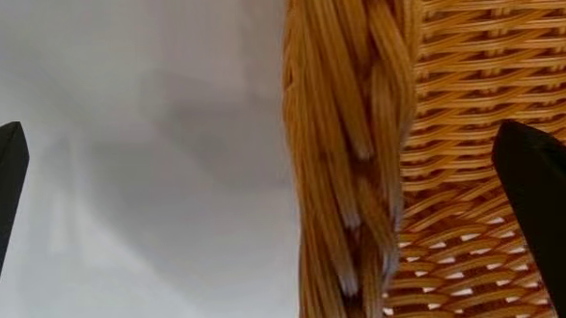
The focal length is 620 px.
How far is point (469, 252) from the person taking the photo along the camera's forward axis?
0.189 metres

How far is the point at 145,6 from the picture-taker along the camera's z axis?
15.1 centimetres

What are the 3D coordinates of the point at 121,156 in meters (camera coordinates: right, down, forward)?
(-0.045, -0.001, 0.169)

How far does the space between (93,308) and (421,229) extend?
10.6cm

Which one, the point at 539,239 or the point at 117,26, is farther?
the point at 117,26

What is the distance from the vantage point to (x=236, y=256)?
20.4cm

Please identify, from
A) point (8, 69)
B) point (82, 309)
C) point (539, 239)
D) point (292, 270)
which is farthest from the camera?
point (292, 270)

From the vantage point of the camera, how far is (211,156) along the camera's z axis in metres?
0.181

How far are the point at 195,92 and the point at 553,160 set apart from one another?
0.093 meters

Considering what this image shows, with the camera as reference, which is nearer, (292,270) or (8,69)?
(8,69)

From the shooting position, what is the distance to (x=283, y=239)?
0.682ft

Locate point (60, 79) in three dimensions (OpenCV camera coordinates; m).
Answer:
(-0.056, -0.020, 0.152)

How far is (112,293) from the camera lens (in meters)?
0.193

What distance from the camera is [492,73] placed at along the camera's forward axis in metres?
0.186

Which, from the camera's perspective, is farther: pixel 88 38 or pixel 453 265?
pixel 453 265

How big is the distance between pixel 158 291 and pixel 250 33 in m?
0.089

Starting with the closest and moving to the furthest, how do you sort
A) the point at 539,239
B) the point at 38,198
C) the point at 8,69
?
the point at 539,239
the point at 8,69
the point at 38,198

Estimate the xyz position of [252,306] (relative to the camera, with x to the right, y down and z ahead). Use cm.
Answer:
(-1.1, 5.2, 21.9)

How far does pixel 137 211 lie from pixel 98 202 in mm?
12

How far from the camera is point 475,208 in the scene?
198 millimetres

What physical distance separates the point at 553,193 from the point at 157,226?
11.6 centimetres

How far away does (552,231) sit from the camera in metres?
0.106

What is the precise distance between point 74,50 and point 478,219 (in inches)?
5.04
